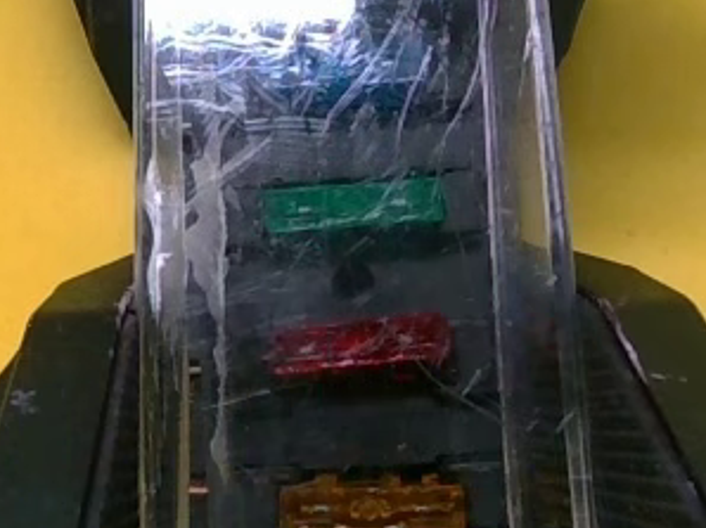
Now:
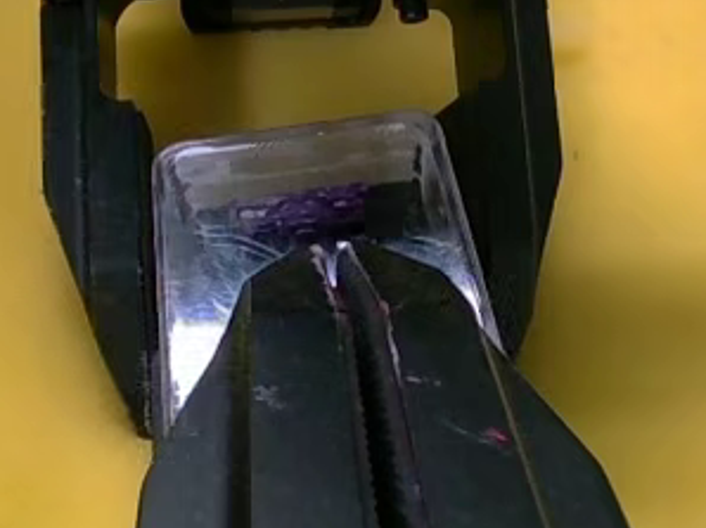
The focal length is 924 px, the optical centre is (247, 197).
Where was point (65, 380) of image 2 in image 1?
[73, 112]
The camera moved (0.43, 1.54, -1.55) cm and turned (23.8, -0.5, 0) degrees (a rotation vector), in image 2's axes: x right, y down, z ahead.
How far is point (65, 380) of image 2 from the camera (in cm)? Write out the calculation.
Same point in image 1: (73, 112)
Lens distortion: small
Corrected for the turn = (73, 112) rotated by (-23.8, 0.5, 0) degrees = (73, 507)
Parallax in y = 507 - 380 = 127 px
Pixels from centre = 507 - 197 = 310 px
Depth = (focal length × move down - pixels from centre × move ahead) / parallax = (924 × 1.54 - 310 × (-1.55)) / 127 = (1422.96 - (-480.5)) / 127 = 1903.46 / 127 = 15.0 cm
